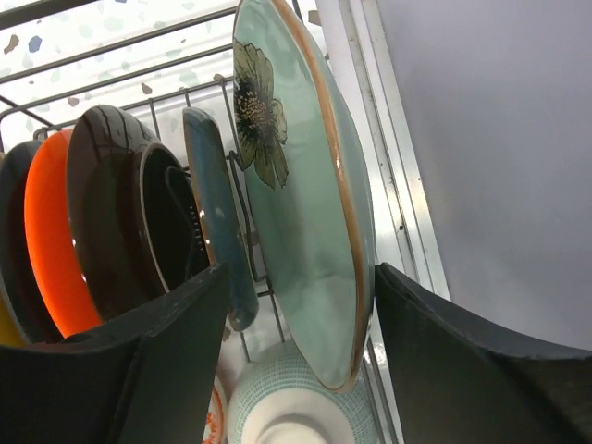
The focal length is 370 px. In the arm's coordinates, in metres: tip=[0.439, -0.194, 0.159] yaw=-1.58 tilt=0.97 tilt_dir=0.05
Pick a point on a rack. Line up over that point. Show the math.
Rack: at (220, 87)
Where the gripper would land: (307, 269)
Error right in the image ≈ -0.081 m
Error up in the image ≈ 0.150 m
Image right, in the arm's axes = (cos(yaw), sin(yaw)) = (cos(-1.58), sin(-1.58)) = (-0.009, -1.000)
Image up, in the arm's axes = (-sin(yaw), cos(yaw)) = (1.000, -0.009)
Move = error right × image right + error up × image up = -0.081 × (-0.009, -1.000) + 0.150 × (1.000, -0.009) = (0.151, 0.080) m
Goal = tip + move = (0.439, -0.194) + (0.151, 0.080) = (0.590, -0.114) m
Distance to move = √(0.151² + 0.080²) = 0.171 m
Lined up before the move (within 0.02 m)? 0.171 ≥ 0.02, so no
